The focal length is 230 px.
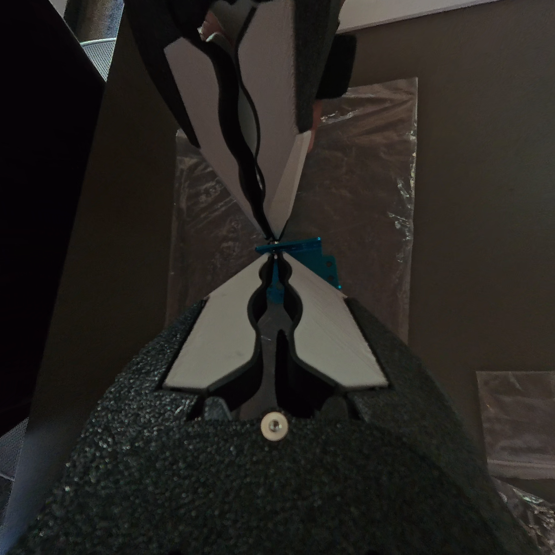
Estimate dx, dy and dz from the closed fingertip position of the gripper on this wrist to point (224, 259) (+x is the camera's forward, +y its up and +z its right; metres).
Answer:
(0.026, -0.001, -0.040)

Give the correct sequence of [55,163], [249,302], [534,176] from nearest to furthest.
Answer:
[249,302], [534,176], [55,163]

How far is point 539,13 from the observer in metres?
0.145

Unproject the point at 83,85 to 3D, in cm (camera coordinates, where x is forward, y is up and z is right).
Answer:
(20.1, 16.6, -16.7)

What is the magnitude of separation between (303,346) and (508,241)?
6.12 inches

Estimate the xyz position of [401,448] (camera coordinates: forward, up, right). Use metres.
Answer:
(0.048, -0.035, 0.025)

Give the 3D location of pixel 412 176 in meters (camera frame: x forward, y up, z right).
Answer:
(0.155, 0.068, 0.090)

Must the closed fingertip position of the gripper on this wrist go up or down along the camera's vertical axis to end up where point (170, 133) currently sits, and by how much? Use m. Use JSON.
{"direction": "up", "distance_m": 0.105}

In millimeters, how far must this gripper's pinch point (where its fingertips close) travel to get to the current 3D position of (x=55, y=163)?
199

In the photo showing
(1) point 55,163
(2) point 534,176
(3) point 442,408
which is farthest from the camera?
(1) point 55,163

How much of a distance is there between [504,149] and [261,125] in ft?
0.506

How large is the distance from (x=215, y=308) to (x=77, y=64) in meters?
0.264

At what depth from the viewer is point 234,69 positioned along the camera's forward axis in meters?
0.112

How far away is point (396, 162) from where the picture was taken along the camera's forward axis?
0.158m

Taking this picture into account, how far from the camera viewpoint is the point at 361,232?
16.0 cm

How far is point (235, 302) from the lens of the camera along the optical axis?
9.3 centimetres

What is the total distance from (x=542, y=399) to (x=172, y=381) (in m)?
0.199

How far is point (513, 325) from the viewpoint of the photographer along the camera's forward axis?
14.0 cm

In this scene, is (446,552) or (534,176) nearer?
(446,552)

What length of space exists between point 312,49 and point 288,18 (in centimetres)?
1.3

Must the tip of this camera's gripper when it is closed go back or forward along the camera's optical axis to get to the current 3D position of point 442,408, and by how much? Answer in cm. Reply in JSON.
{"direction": "back", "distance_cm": 9.4}

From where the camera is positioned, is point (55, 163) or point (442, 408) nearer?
point (442, 408)

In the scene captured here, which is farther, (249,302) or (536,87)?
(536,87)

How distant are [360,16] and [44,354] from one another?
1.215ft

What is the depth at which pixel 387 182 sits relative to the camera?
158 mm

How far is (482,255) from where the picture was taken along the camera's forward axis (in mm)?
145

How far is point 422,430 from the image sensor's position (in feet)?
0.178
